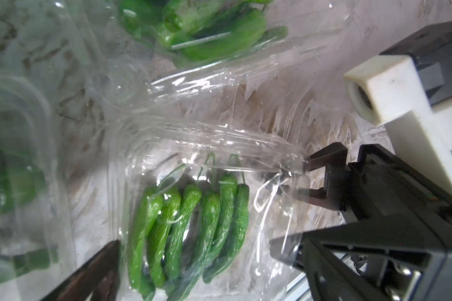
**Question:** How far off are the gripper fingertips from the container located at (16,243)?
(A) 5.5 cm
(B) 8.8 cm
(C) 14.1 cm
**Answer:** (C)

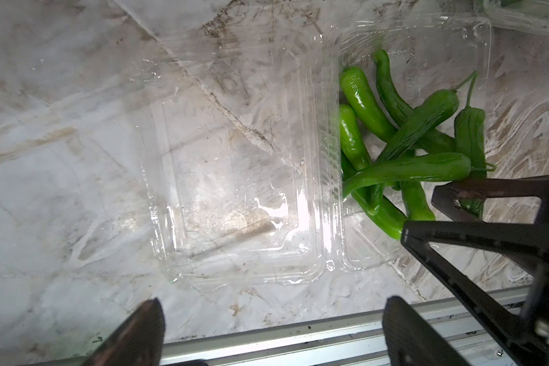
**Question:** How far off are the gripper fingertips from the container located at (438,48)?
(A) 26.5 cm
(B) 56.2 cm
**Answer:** (A)

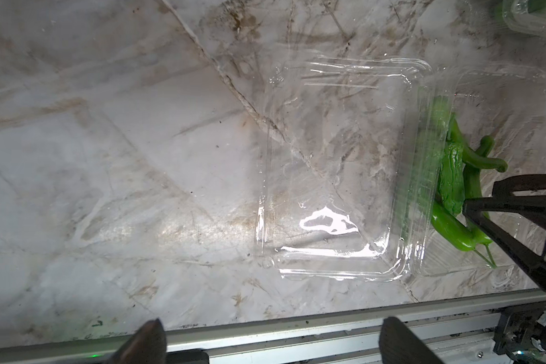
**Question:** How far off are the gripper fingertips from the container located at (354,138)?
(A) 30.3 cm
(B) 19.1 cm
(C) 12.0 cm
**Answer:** (B)

